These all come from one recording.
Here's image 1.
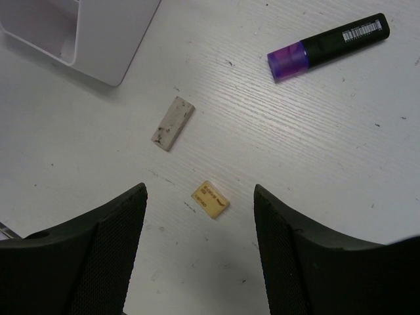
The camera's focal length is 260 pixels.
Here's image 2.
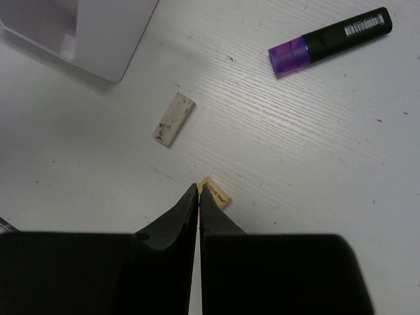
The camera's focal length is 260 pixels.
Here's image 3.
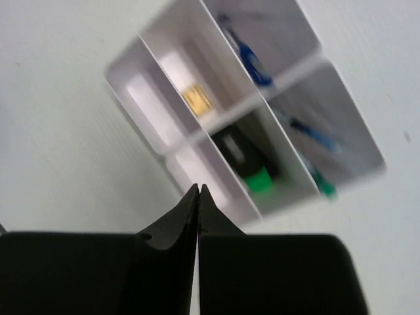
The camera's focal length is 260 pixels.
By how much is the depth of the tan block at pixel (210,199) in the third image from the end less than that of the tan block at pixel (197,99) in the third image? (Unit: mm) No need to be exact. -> 40 mm
